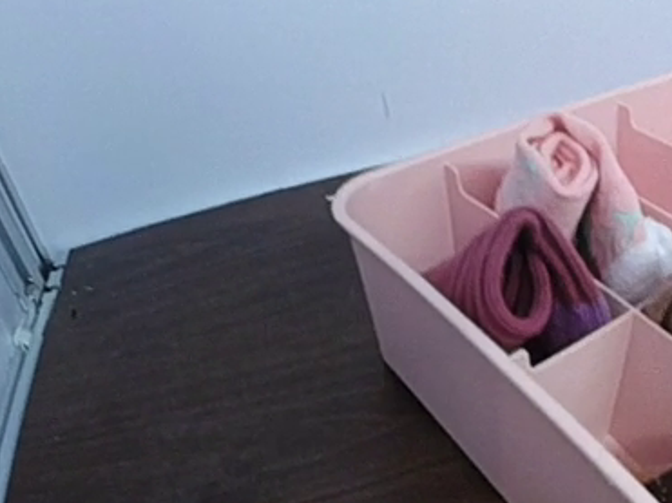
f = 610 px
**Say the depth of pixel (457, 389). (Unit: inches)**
7.9 inches

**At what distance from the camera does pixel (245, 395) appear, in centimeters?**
28.1 centimeters

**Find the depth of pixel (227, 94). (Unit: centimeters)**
43.9 centimeters

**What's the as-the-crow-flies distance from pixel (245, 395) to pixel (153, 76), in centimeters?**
25.7 centimeters

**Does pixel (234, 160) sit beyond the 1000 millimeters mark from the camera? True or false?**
false

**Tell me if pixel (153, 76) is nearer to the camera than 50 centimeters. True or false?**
true

